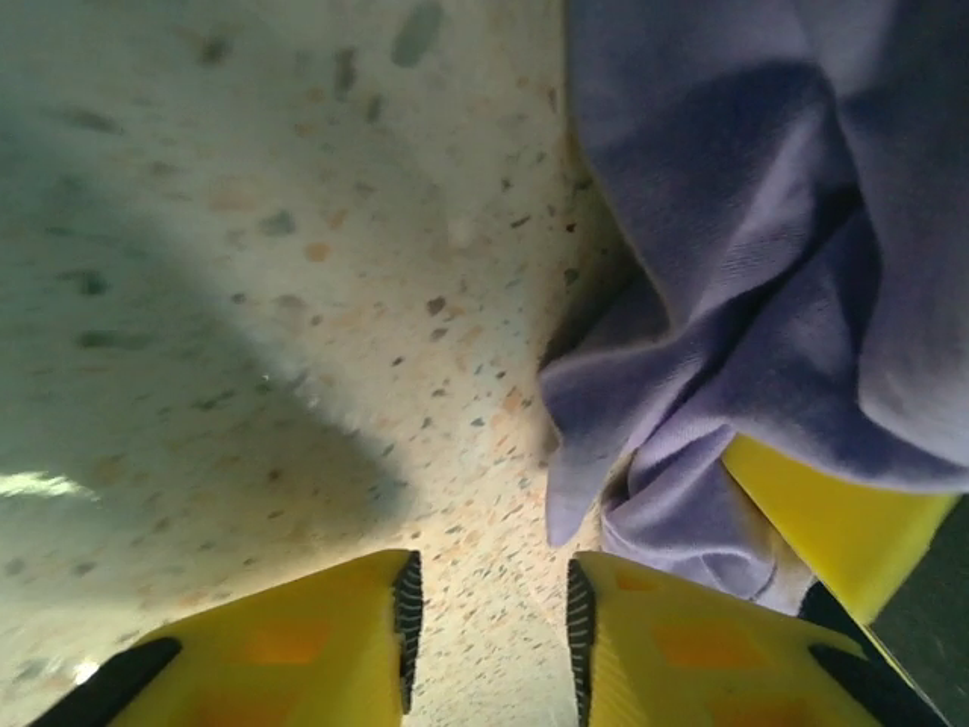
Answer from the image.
Work out how much the end effector should move sideways and vertically to point at the shirt at (757,273).
Options: left by 4.1 centimeters, down by 4.4 centimeters | left by 4.1 centimeters, up by 4.4 centimeters | right by 4.1 centimeters, down by 4.4 centimeters | right by 4.1 centimeters, up by 4.4 centimeters
Answer: right by 4.1 centimeters, up by 4.4 centimeters
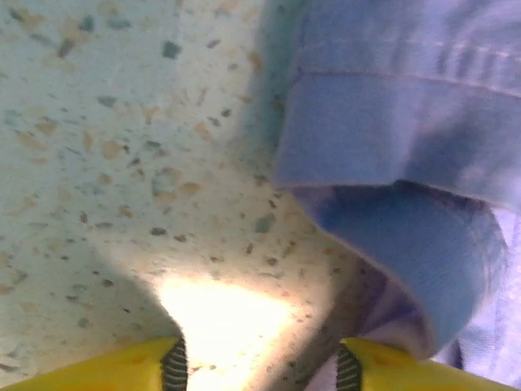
Work out how much the end effector should move sideways and vertically to point at the lavender cloth at (442,62).
Options: left by 3.3 centimeters, up by 6.3 centimeters | right by 3.3 centimeters, up by 6.3 centimeters | right by 3.3 centimeters, down by 6.3 centimeters | left by 3.3 centimeters, down by 6.3 centimeters
Answer: right by 3.3 centimeters, up by 6.3 centimeters
